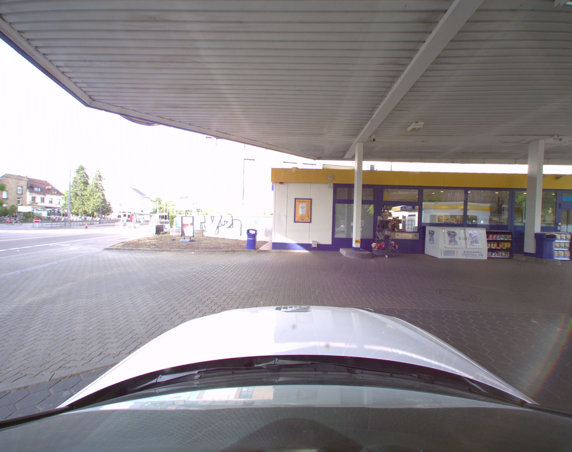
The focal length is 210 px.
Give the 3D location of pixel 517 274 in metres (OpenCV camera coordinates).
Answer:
(6.61, 1.43, 6.22)

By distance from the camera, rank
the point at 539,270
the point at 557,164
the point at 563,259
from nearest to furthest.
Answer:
the point at 539,270, the point at 563,259, the point at 557,164

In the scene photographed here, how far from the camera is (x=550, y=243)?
8371 millimetres

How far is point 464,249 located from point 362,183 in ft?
15.1

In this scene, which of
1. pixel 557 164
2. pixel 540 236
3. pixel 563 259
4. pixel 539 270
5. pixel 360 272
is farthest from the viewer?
pixel 557 164

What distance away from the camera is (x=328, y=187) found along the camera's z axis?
9.21 m

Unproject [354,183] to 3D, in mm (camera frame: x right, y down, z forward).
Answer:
(2640, -1690, 8799)

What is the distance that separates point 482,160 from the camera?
1056 cm

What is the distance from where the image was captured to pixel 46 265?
7620 mm

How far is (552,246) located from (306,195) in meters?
10.1

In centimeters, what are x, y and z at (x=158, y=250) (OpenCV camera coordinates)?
(-614, 117, 1001)

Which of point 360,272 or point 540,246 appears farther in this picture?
point 540,246

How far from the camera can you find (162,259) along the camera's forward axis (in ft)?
27.7

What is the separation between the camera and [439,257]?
8250 mm

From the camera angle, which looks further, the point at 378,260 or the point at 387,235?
the point at 387,235

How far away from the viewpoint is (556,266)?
7.25 m

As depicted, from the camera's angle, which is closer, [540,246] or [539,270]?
[539,270]

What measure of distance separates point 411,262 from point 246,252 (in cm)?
640

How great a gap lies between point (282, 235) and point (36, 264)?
9.13 meters

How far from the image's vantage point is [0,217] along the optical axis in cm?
3842

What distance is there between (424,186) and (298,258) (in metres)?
6.27

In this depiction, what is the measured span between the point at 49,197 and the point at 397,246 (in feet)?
329

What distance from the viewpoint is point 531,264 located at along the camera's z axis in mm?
7452
